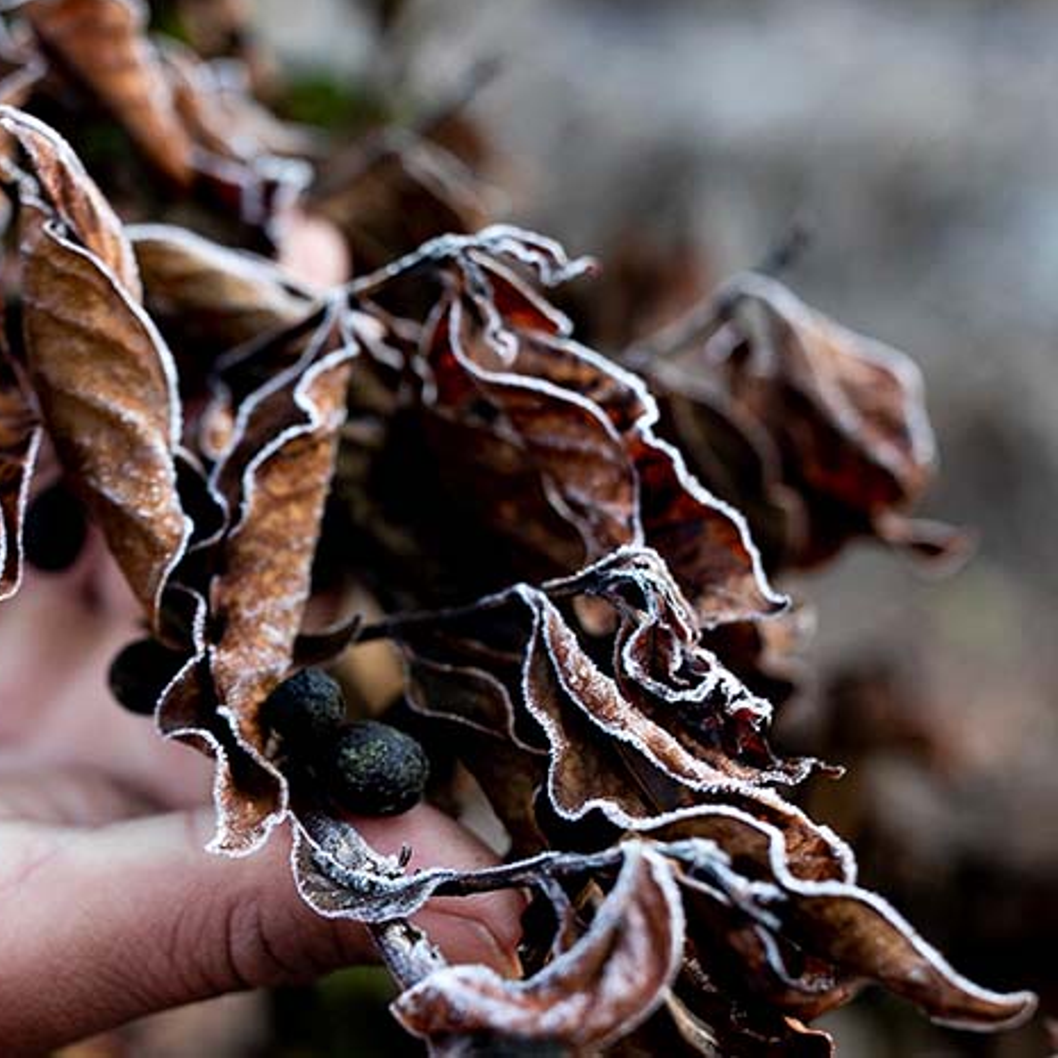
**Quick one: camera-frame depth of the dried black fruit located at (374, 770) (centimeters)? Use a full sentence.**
The dried black fruit located at (374, 770) sits 35.6 centimeters from the camera.

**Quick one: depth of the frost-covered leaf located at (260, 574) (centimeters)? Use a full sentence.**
The frost-covered leaf located at (260, 574) sits 36.7 centimeters from the camera.

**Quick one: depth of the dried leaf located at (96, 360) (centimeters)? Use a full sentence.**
The dried leaf located at (96, 360) sits 36.5 centimeters from the camera.

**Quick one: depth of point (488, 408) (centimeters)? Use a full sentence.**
Point (488, 408) sits 40.1 centimeters from the camera.

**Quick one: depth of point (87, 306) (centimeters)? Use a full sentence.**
Point (87, 306) sits 36.3 centimeters from the camera.

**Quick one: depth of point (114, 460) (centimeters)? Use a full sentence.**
Point (114, 460) sits 36.5 centimeters from the camera.

